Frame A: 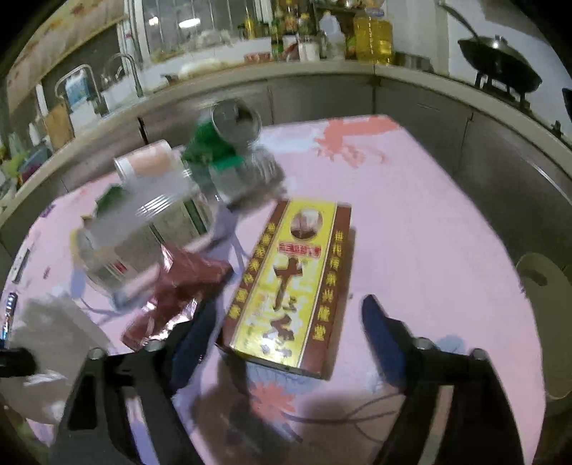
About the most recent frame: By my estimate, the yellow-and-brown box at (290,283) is 12.5 cm from the camera.
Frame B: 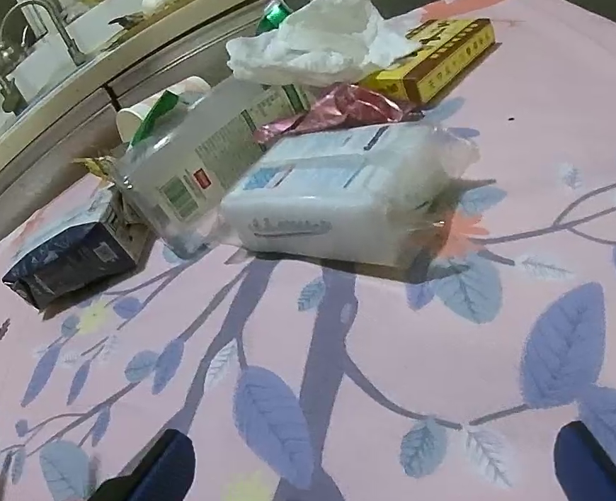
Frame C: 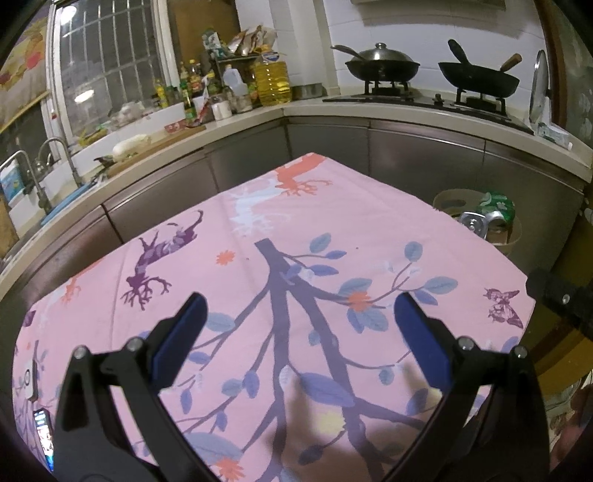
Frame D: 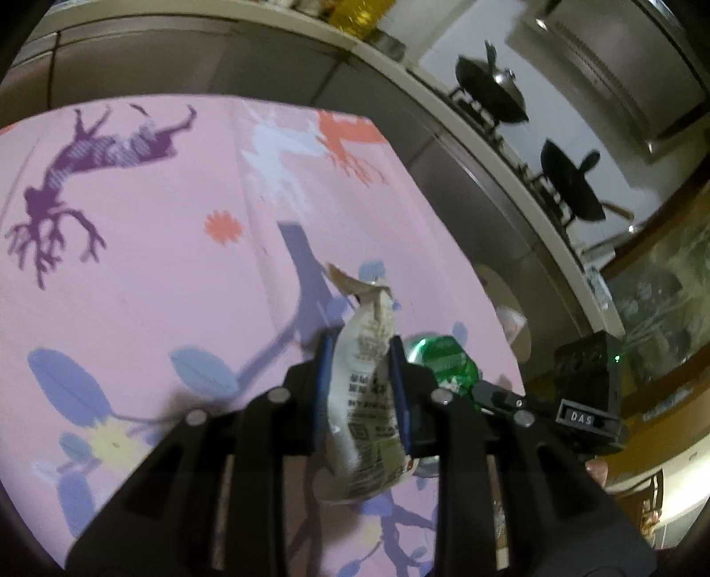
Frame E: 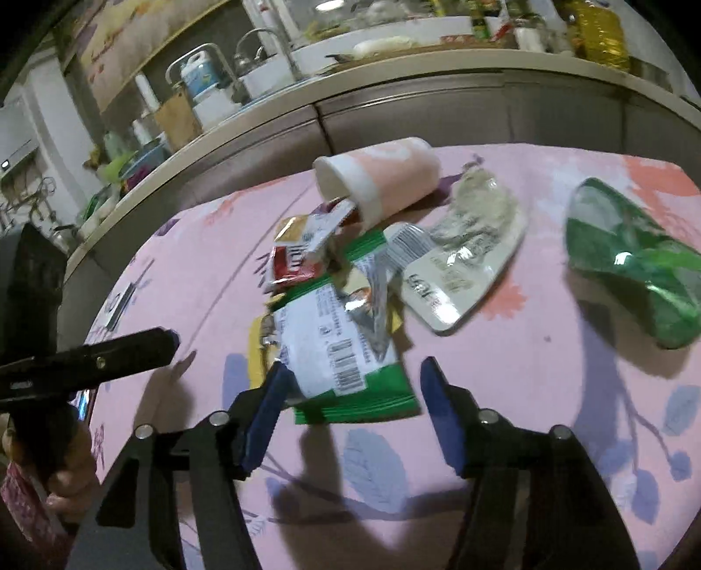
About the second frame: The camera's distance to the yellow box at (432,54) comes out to 26.9 cm.
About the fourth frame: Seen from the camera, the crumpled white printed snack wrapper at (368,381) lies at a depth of 11.2 cm.
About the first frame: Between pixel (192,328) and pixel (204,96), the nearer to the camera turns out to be pixel (192,328).
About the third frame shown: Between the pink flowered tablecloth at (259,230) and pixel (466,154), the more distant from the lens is pixel (466,154).
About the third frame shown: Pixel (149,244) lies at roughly 40.2 cm from the camera.
